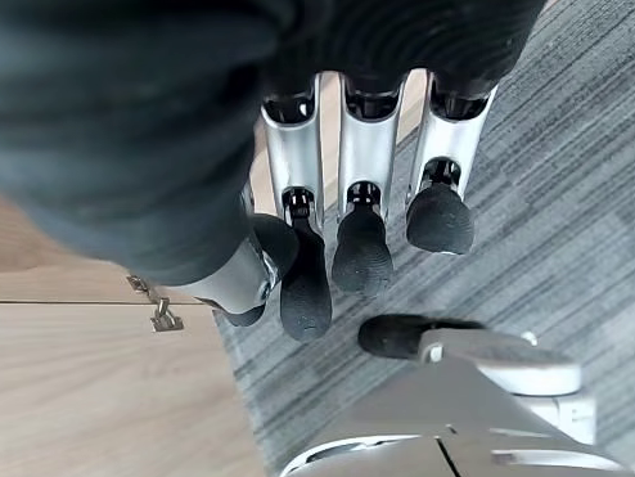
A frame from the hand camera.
The spot at pixel (550,210) lies at roughly 57.6cm from the camera.
The estimated distance from the spot at pixel (396,91) to the spot at pixel (66,280) is 40.8cm.
The camera's distance to the spot at pixel (66,280) comes out to 40.2cm.
The distance from the camera to the spot at pixel (396,91) is 12.4cm.
